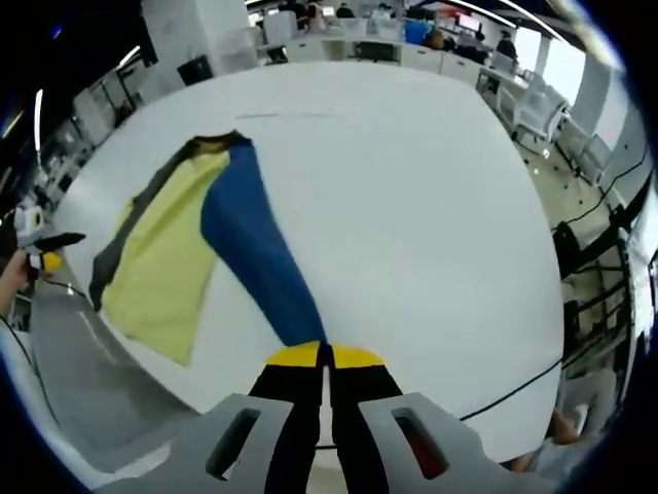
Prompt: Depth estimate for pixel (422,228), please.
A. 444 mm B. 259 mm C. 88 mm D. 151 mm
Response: B

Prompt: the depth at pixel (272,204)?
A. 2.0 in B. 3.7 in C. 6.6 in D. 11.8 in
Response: D

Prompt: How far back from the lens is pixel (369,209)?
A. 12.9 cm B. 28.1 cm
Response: B

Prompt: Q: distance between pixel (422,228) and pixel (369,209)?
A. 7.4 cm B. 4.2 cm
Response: A

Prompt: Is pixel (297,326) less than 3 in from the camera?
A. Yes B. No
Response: B

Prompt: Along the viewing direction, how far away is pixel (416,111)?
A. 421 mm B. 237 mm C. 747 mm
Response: A

